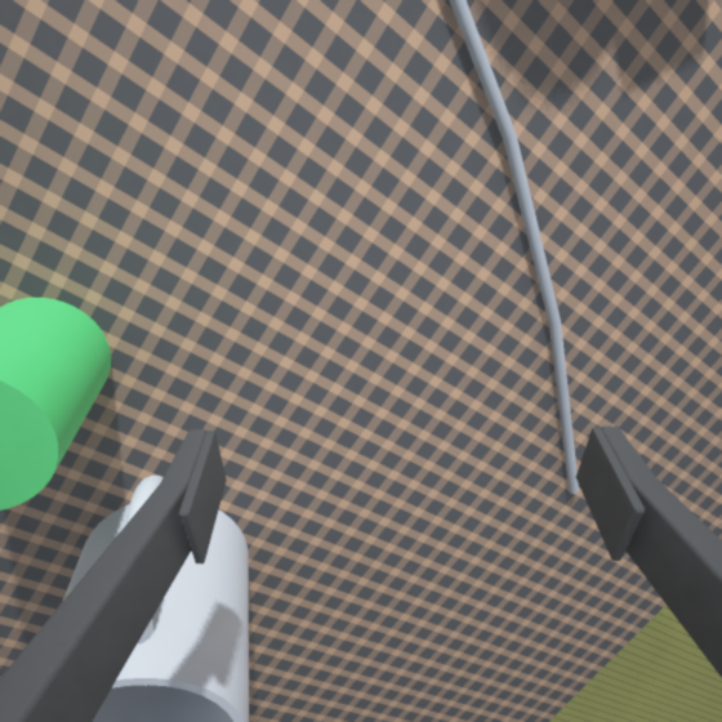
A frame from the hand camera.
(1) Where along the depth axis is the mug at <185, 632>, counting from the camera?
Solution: 174 millimetres
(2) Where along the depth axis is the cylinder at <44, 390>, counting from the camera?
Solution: 145 millimetres
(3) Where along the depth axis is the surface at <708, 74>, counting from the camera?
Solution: 202 millimetres
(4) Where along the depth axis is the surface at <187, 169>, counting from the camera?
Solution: 180 millimetres
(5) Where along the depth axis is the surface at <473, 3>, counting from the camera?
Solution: 177 millimetres
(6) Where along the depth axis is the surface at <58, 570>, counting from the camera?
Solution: 234 millimetres
